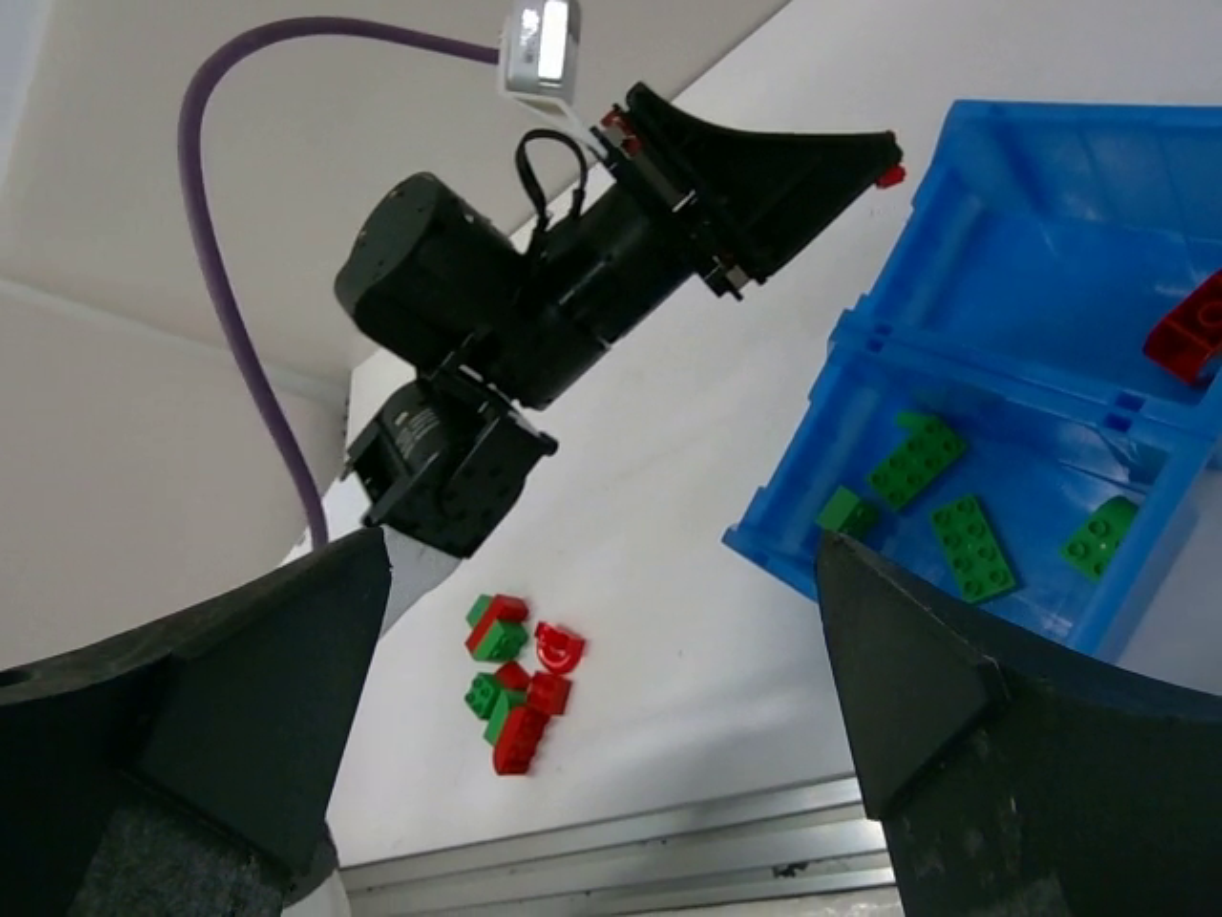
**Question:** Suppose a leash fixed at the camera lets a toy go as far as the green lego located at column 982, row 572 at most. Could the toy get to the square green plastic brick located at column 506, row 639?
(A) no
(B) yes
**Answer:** A

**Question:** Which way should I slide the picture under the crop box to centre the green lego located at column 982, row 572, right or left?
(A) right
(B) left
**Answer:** B

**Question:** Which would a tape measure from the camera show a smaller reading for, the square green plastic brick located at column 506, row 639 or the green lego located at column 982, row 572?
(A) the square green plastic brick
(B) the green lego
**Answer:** B

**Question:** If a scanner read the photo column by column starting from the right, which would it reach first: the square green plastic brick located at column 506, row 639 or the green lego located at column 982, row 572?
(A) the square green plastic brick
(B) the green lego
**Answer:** B

